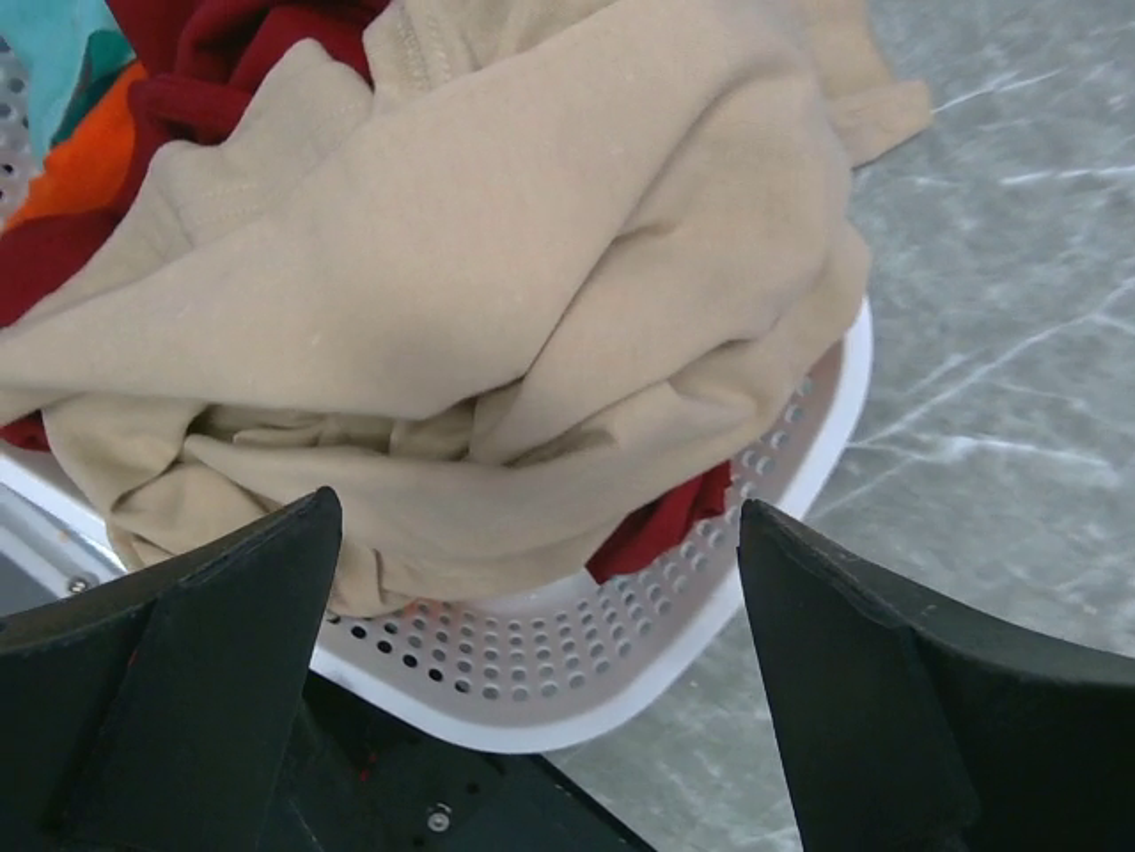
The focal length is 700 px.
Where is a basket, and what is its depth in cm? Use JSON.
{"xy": [541, 670], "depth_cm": 28.7}
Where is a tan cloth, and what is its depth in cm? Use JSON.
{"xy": [490, 293], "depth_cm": 17.1}
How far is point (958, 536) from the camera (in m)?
0.357
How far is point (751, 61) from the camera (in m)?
0.184
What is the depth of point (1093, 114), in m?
0.332
